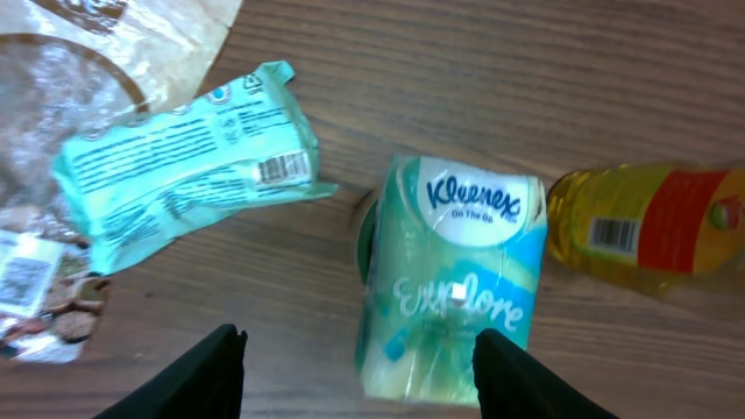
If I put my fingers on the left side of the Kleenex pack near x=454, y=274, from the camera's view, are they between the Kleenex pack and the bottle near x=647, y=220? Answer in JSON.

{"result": "no"}

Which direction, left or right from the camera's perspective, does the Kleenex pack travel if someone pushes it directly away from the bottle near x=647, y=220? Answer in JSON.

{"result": "left"}

